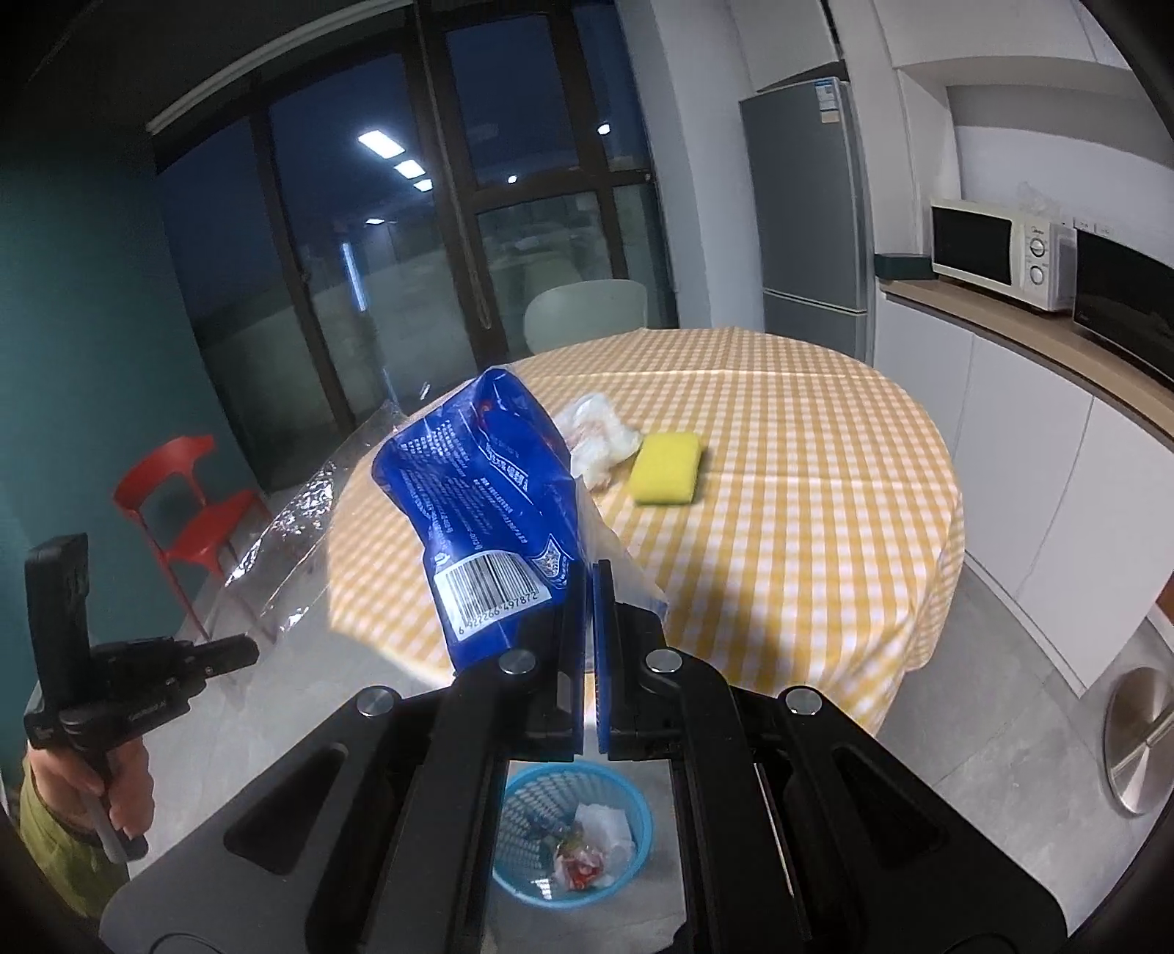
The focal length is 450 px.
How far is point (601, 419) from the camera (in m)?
0.443
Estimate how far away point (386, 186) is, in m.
1.679
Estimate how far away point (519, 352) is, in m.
2.189
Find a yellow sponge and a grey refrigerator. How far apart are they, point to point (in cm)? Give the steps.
Yellow sponge: pixel (666, 461), depth ≈ 40.9 cm
Grey refrigerator: pixel (800, 130), depth ≈ 99.6 cm
Difference in the image plane ≈ 119.9 cm
Depth difference = 99.6 - 40.9 = 58.7 cm
Distance = √(difference in the image plane² + depth difference²) = √(119.9² + 58.7²) = 133.5 cm
